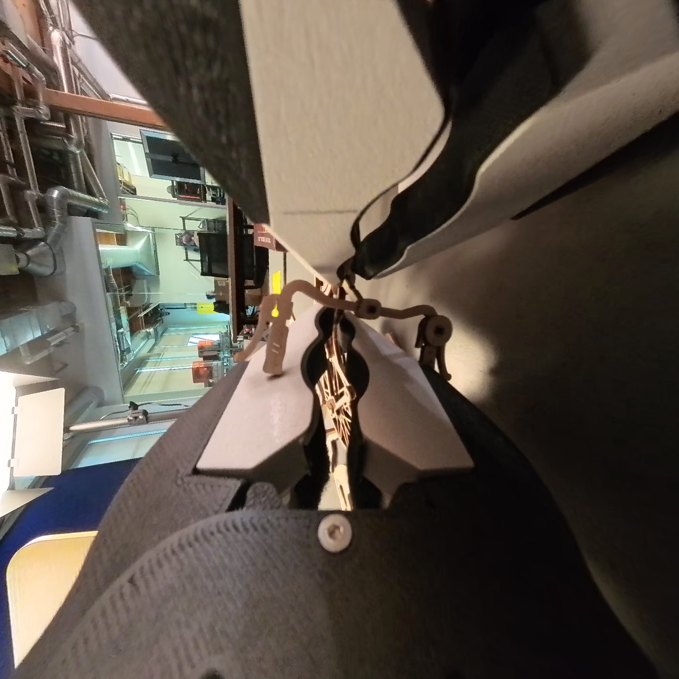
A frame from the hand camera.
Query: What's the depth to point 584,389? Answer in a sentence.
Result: I'd estimate 0.08 m.
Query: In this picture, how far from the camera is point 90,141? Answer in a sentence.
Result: It's 4.47 m away.
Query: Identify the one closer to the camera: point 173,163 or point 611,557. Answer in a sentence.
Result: Point 611,557 is closer.
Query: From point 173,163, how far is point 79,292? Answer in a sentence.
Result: I'd say 3.61 m.
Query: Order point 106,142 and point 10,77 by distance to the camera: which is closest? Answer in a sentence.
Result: Point 10,77 is nearer.
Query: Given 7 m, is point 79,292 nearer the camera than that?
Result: yes
